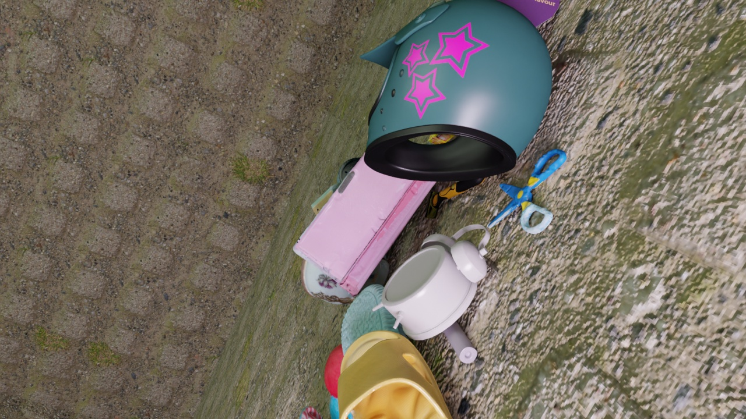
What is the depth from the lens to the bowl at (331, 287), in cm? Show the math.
Edge pixels: (300, 274), (389, 274)
True size across the line of sight ≈ 14.8 cm
Size in the image = 389 - 300 = 89 px
Focal length ≈ 530 px
Distance = focal length · true size / size in the image = 530 · 14.8 / 89 = 88.1 cm
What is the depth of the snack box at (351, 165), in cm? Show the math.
Edge pixels: (312, 209), (428, 136)
True size across the line of sight ≈ 23.4 cm
Size in the image = √((428 - 312)² + (209 - 136)²) = 137 px
Distance = focal length · true size / size in the image = 530 · 23.4 / 137 = 90.5 cm
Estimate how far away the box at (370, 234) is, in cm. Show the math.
Edge pixels: (432, 181), (351, 296)
True size across the line of sight ≈ 21.1 cm
Size in the image = √((432 - 351)² + (296 - 181)²) = 141 px
Distance = focal length · true size / size in the image = 530 · 21.1 / 141 = 79.3 cm
